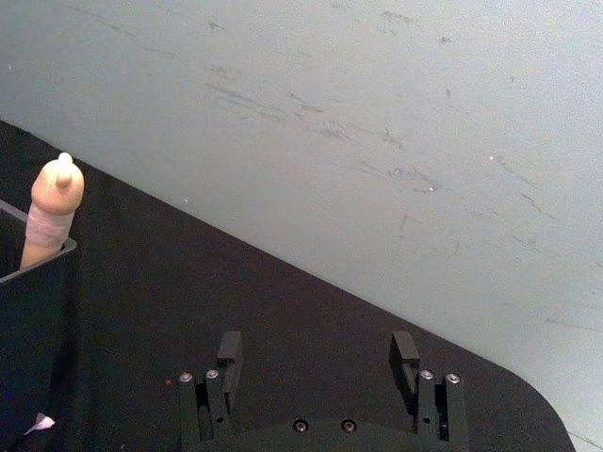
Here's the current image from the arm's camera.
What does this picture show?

A black robot gripper is held open over a dark surface beside a scuffed pale grey area, with a tan, round-tipped object sticking out of a dark container at the left.

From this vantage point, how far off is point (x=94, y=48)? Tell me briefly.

44.0 cm, roughly.

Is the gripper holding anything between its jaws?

No, the space between its jaws is empty.

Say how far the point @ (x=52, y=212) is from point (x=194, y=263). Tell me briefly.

Just about 25.0 cm.

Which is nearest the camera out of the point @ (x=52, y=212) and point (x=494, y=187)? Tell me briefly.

The point @ (x=52, y=212) is nearer the lens.

